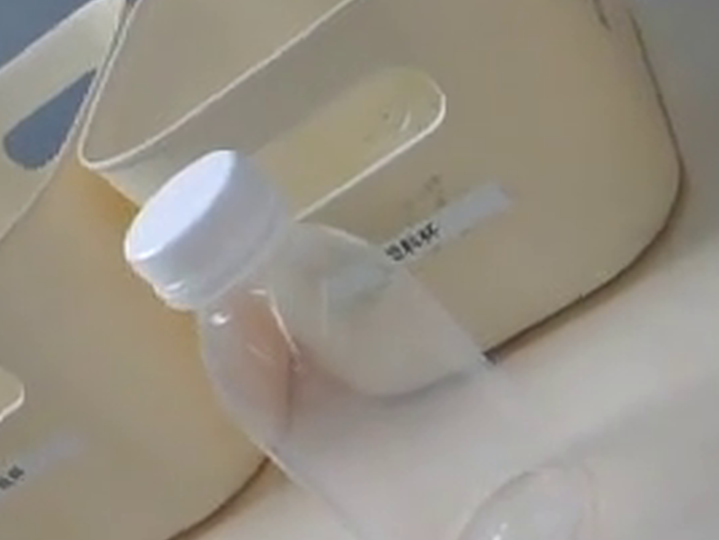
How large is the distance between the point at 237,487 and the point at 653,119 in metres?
0.21

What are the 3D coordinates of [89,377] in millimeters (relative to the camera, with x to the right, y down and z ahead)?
(-96, 38, 475)

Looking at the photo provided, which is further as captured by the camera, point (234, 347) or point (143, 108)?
point (143, 108)

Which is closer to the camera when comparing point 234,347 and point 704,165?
point 234,347

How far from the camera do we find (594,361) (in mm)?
436

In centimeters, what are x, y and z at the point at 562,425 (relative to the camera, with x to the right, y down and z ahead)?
(6.5, 5.0, 42.4)

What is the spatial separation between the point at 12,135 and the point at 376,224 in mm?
371

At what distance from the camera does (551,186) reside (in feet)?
1.41

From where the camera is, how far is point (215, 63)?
589mm

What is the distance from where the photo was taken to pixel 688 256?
0.44 metres

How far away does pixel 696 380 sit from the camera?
1.302ft

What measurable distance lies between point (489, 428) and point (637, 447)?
55 mm

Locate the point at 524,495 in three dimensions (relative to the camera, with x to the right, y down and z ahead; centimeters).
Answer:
(4.8, 6.6, 38.3)

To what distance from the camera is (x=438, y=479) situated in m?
0.36

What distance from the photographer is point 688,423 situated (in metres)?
0.39

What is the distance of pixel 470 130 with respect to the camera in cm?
41.3

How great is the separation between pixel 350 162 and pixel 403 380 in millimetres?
313

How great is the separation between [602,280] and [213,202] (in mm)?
183

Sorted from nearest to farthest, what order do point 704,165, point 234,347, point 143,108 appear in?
point 234,347, point 704,165, point 143,108

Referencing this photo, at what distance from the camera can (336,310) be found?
1.095ft

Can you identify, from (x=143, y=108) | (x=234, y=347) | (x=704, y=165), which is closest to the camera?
(x=234, y=347)

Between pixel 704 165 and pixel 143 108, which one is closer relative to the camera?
pixel 704 165

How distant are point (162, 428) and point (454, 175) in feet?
0.51
